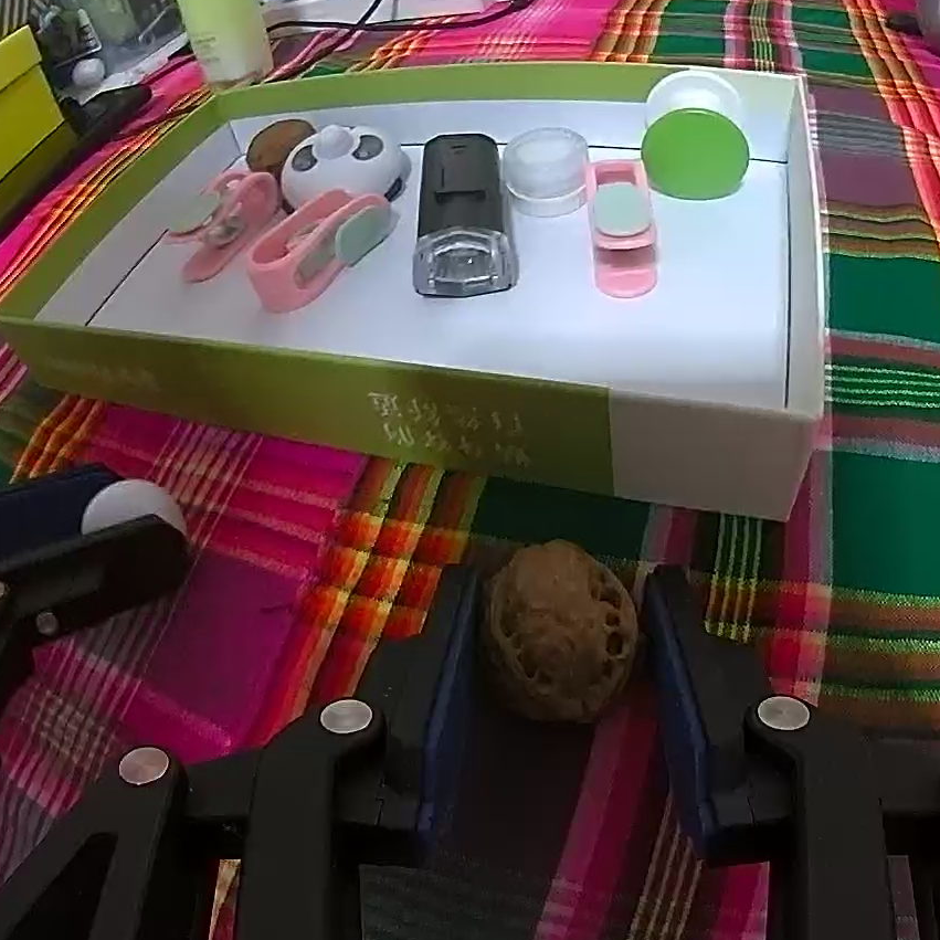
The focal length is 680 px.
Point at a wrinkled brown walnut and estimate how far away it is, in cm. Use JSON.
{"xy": [558, 644], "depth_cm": 10.0}
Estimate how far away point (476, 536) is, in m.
0.14
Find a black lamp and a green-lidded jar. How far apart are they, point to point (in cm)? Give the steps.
Black lamp: pixel (464, 217), depth ≈ 17.9 cm
Green-lidded jar: pixel (696, 145), depth ≈ 19.0 cm
Gap across the image ≈ 7.2 cm
Depth gap = 19.0 - 17.9 = 1.1 cm
Straight-line distance = √(gap across the image² + depth gap²) = √(7.2² + 1.1²) = 7.3 cm
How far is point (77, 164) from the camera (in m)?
0.32
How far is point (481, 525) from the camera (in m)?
0.14
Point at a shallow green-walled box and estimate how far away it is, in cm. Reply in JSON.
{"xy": [451, 426], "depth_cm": 13.7}
